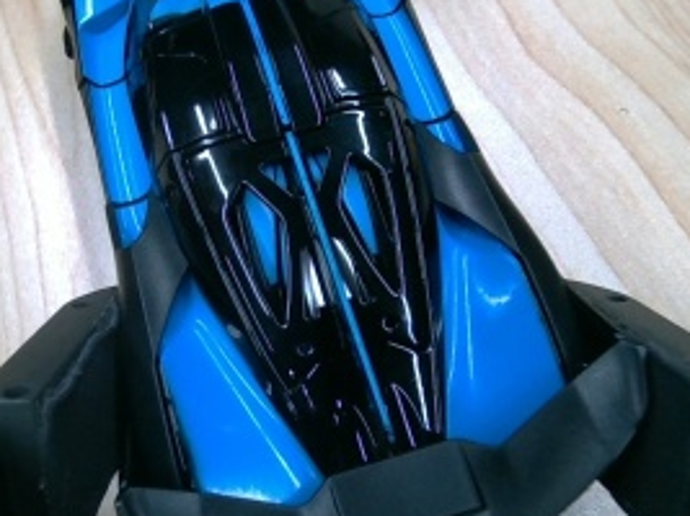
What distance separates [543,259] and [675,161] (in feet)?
0.22

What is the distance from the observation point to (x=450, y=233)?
83 mm

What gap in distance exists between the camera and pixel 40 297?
107mm

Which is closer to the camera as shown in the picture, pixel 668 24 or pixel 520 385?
pixel 520 385

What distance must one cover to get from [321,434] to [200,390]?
17 mm

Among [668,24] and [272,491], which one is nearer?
[272,491]

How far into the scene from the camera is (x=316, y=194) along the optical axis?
0.08m

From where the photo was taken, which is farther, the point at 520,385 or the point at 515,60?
the point at 515,60

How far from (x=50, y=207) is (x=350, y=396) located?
81mm

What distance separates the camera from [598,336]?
0.268 feet

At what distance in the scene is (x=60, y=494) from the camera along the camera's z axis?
60mm

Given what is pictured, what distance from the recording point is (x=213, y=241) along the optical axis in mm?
77

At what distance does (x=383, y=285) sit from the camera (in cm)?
7.8

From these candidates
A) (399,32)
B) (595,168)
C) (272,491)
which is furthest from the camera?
(595,168)

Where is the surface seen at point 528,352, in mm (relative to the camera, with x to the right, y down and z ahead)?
(24, 13, 77)

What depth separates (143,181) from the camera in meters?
0.08

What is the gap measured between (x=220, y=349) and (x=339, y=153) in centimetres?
3.3

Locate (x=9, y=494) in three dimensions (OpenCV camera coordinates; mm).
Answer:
(-37, 26, 58)

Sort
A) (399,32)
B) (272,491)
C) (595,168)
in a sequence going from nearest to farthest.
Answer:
(272,491)
(399,32)
(595,168)

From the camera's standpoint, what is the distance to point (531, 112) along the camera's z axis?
0.433ft

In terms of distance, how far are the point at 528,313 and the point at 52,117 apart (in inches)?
4.29

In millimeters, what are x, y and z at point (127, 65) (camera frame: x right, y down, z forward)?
(-35, -31, 87)

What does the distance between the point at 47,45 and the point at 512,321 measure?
0.406 ft
